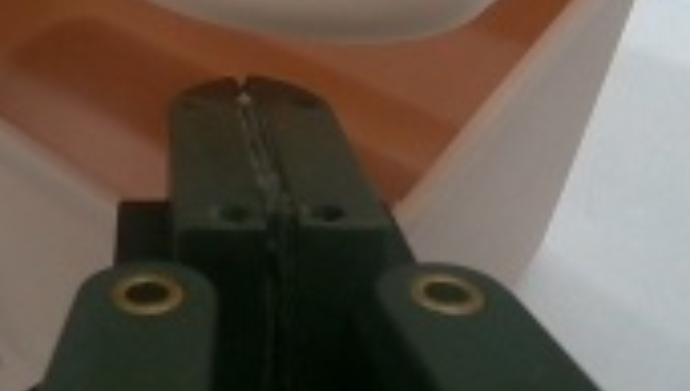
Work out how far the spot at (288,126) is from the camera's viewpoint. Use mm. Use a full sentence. The estimated depth of the spot at (288,126) from the camera is 98 mm.
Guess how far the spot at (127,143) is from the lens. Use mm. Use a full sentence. The distance between the lens and the spot at (127,143) is 296 mm.
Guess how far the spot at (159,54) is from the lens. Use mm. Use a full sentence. Relative to the camera, the spot at (159,54) sits at a depth of 327 mm.
